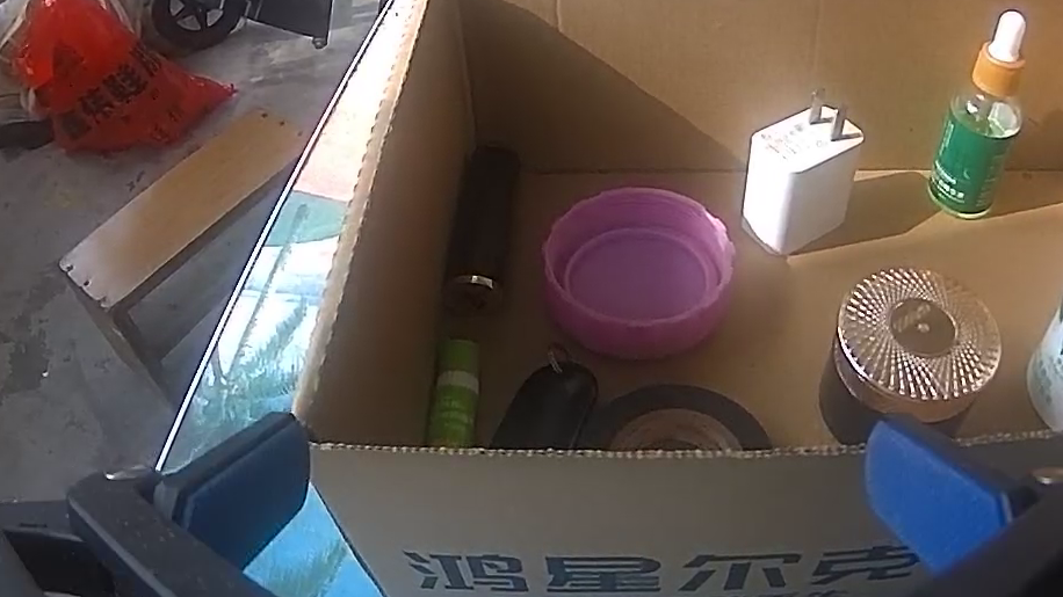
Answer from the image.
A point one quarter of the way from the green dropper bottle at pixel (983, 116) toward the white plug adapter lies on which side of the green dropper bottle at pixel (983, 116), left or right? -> left
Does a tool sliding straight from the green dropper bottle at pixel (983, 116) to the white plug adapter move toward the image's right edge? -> no
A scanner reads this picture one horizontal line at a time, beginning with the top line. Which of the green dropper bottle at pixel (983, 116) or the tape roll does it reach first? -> the green dropper bottle
